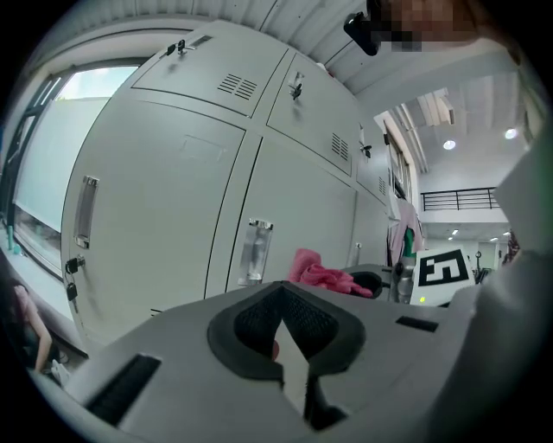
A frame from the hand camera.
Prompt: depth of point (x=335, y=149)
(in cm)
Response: 30.2 cm.

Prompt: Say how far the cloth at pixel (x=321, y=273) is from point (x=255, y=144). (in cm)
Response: 22.4 cm.

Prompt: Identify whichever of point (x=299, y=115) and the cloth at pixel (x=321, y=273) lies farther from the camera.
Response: Point (x=299, y=115).

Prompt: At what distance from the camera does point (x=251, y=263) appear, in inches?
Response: 8.0 in.

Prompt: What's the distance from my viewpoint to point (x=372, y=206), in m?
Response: 0.389 m.

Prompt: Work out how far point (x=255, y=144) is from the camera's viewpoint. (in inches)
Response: 8.1 in.

